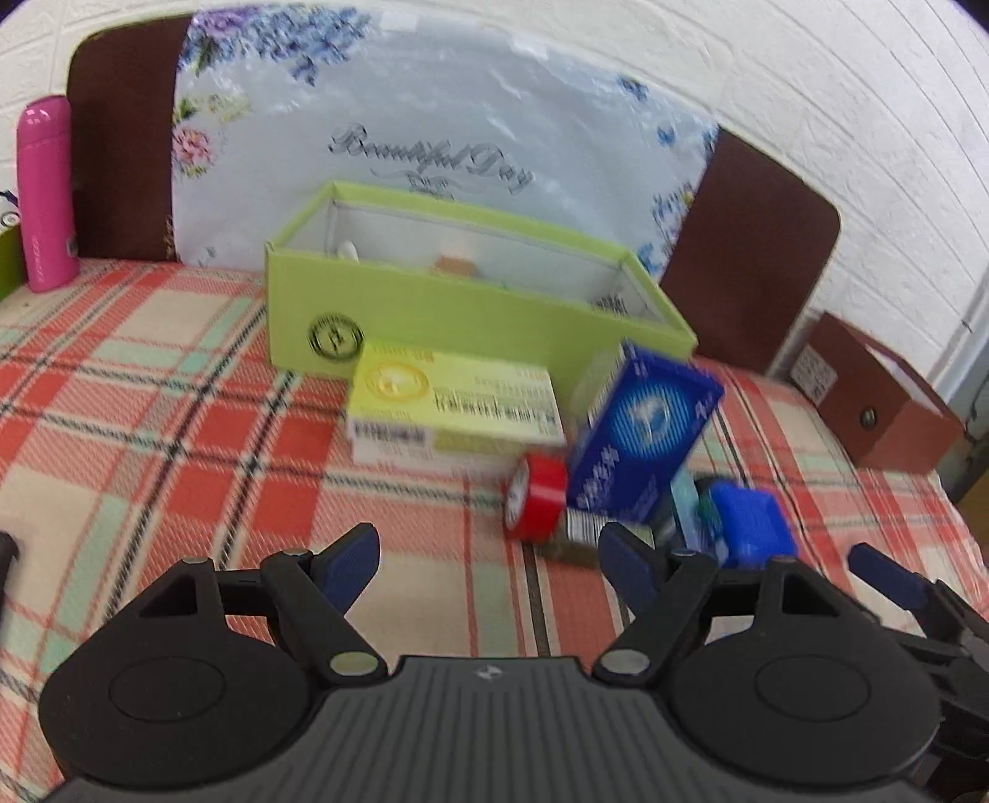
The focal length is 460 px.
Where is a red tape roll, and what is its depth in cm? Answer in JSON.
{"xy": [536, 504], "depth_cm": 21.7}
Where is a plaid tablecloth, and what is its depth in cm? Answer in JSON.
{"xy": [155, 432], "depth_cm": 22.0}
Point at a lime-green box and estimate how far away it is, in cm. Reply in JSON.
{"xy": [433, 315], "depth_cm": 26.4}
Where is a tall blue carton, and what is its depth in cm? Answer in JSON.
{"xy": [642, 443], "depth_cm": 22.2}
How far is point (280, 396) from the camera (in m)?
0.27
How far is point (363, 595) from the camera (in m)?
0.20
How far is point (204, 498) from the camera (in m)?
0.20
